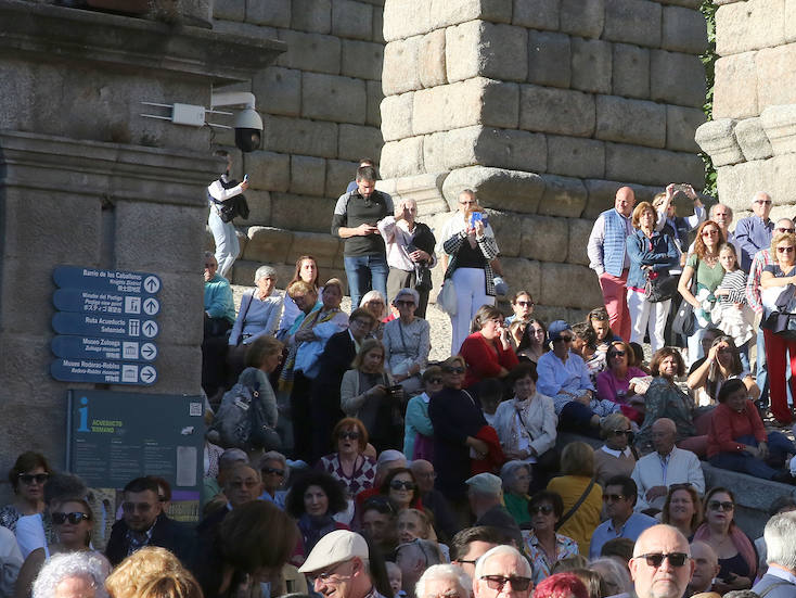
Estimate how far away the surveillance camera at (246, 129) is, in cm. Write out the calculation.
Opposite edges: (248, 105), (248, 153)
Real span ≈ 23.5 cm
Span in the image = 153 − 105 = 48 px
Focal length ≈ 3960 px
Depth = focal length × real span / span in the image = 3960 × 23.5 / 48 = 1938.8 cm
